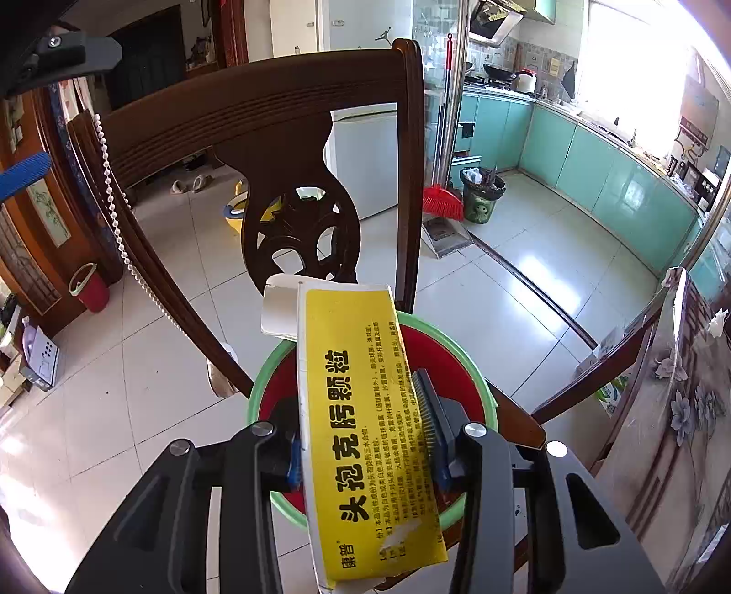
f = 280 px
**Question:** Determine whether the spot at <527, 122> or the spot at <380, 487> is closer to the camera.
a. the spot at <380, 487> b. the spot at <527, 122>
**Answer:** a

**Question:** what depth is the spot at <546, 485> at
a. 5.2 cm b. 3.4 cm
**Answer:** a

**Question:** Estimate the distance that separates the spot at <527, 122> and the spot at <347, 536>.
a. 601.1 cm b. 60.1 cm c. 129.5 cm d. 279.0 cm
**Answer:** d

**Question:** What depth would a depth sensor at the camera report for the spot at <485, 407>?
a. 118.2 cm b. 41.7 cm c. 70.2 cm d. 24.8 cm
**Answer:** d

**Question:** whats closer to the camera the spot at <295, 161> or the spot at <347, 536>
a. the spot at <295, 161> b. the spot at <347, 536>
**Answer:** b

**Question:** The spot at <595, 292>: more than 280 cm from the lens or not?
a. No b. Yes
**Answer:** a

